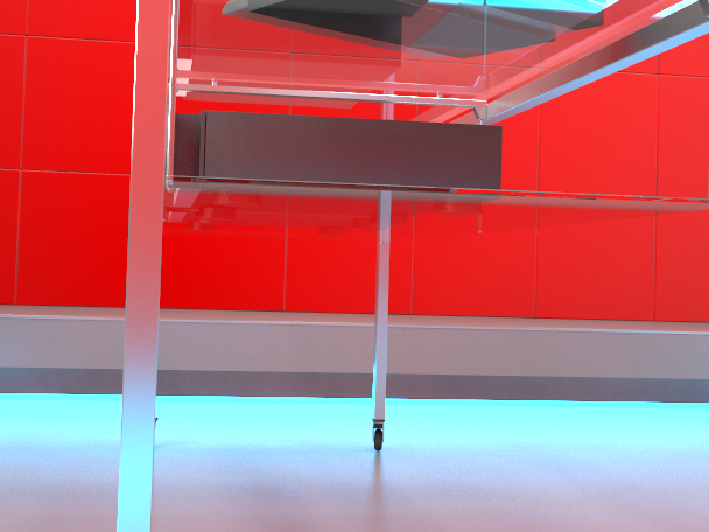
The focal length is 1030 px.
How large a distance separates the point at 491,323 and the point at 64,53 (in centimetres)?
185

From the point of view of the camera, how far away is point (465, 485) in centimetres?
203

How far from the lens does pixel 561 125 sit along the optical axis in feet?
13.7

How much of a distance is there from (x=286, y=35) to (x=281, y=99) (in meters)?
0.46

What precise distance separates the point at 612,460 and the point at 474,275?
175 centimetres

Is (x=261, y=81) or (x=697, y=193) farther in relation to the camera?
(x=697, y=193)

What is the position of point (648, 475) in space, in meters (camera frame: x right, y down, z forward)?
(0.62, 0.44, 2.22)

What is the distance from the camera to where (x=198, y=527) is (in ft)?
5.31

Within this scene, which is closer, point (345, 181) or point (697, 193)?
point (345, 181)

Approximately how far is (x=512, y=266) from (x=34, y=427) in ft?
7.11

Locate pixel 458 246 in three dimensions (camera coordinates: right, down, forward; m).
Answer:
(0.41, -0.08, 4.08)

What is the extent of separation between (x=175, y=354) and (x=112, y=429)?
56 cm

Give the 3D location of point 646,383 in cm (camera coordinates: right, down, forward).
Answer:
(99, 40, 358)

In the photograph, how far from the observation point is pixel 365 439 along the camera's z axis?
8.37 ft

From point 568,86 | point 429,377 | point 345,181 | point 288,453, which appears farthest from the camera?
point 429,377

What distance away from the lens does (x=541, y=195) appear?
91 cm

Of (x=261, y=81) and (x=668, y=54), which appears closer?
(x=261, y=81)

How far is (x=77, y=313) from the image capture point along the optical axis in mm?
3275

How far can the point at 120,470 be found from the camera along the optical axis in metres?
0.76

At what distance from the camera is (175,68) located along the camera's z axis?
862mm

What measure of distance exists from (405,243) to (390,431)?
144 cm

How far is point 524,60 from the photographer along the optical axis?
1.34 m

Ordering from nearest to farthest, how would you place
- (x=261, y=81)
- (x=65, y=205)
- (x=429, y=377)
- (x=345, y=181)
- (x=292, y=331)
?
(x=345, y=181), (x=261, y=81), (x=292, y=331), (x=429, y=377), (x=65, y=205)
